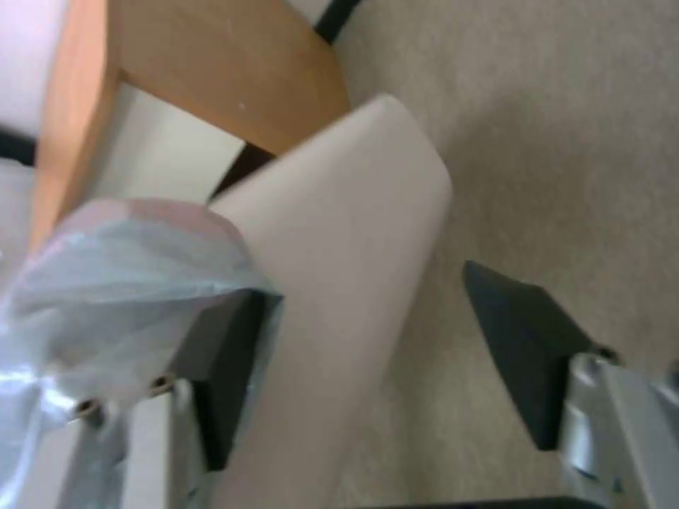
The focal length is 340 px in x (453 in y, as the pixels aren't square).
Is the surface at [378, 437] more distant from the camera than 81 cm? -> no
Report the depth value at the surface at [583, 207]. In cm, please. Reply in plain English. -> The depth of the surface at [583, 207] is 42.9 cm.
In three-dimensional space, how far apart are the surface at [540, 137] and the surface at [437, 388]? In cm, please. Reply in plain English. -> distance from the surface at [540, 137] to the surface at [437, 388] is roughly 30.9 cm
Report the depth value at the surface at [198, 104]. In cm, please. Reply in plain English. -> The surface at [198, 104] has a depth from the camera of 38.9 cm.
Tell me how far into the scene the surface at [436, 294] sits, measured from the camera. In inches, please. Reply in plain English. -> The range from the camera to the surface at [436, 294] is 21.5 in.
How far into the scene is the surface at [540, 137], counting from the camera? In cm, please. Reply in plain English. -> Seen from the camera, the surface at [540, 137] lies at a depth of 47.2 cm.
